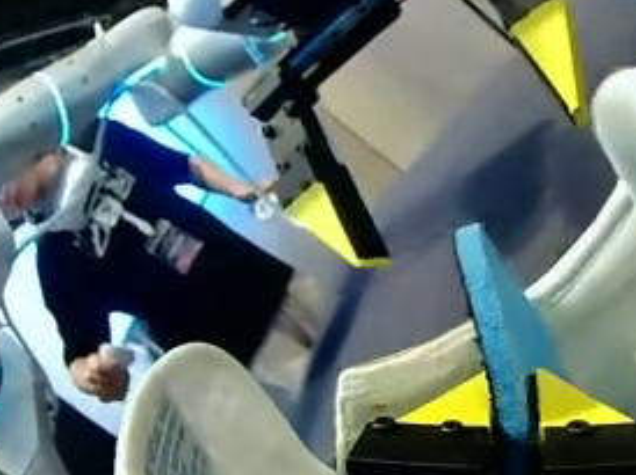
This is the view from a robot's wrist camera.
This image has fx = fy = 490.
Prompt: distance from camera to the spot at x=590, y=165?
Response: Around 29.7 centimetres

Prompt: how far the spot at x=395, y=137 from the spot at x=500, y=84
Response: Around 126.2 centimetres

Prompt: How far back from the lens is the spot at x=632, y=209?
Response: Around 9.5 centimetres

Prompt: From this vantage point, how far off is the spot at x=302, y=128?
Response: Around 19.5 centimetres

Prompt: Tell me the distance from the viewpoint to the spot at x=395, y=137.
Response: Around 192.2 centimetres

